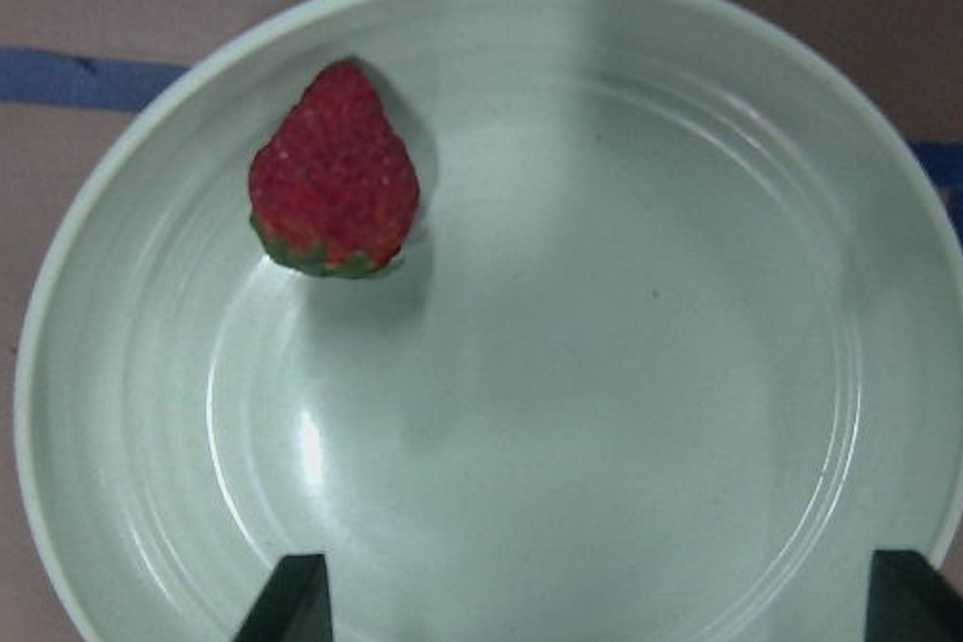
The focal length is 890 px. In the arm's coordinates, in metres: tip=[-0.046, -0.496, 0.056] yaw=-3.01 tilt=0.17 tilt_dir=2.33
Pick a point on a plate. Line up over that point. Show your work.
Plate: pixel (600, 453)
Spot straight below the gripper: (566, 458)
Offset right in the picture ~ 0.008 m
Offset up in the picture ~ 0.000 m
Picture right, in the arm's axes = (cos(yaw), sin(yaw)) = (cos(-3.01), sin(-3.01)) = (-0.991, -0.131)
Picture up, in the arm's axes = (-sin(yaw), cos(yaw)) = (0.131, -0.991)
Move = offset right * picture right + offset up * picture up = 0.008 * (-0.991, -0.131) + 0.000 * (0.131, -0.991) = (-0.008, -0.001) m
Goal = tip + move = (-0.046, -0.496) + (-0.008, -0.001) = (-0.054, -0.497) m
Length of the move = sqrt((-0.008)**2 + (-0.001)**2) = 0.008 m
Lined up already (within 0.02 m)? 0.008 < 0.02, so yes
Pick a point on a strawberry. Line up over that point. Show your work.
Strawberry: pixel (333, 186)
Spot straight below the gripper: (566, 458)
Offset right in the picture ~ -0.043 m
Offset up in the picture ~ 0.065 m
Picture right, in the arm's axes = (cos(yaw), sin(yaw)) = (cos(-3.01), sin(-3.01)) = (-0.991, -0.131)
Picture up, in the arm's axes = (-sin(yaw), cos(yaw)) = (0.131, -0.991)
Move = offset right * picture right + offset up * picture up = -0.043 * (-0.991, -0.131) + 0.065 * (0.131, -0.991) = (0.051, -0.059) m
Goal = tip + move = (-0.046, -0.496) + (0.051, -0.059) = (0.005, -0.555) m
Length of the move = sqrt(0.051**2 + (-0.059)**2) = 0.078 m
Lined up already (within 0.02 m)? 0.078 >= 0.02, so no
